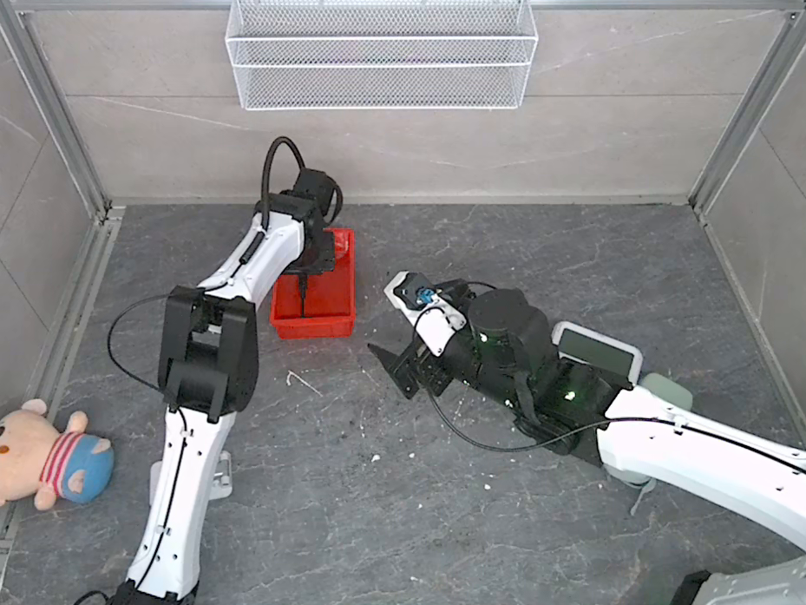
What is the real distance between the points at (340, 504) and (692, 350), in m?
0.619
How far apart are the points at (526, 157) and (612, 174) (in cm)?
18.2
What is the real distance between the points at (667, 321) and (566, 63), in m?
0.464
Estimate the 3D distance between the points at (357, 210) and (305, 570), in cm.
64.5
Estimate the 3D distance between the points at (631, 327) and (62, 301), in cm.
100.4
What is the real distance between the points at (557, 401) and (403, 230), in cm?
64.7
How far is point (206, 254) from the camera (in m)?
1.152
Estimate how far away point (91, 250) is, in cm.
122.0
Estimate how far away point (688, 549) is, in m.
0.829
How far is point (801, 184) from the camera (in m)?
1.018
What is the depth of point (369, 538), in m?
0.840
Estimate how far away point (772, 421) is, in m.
0.950
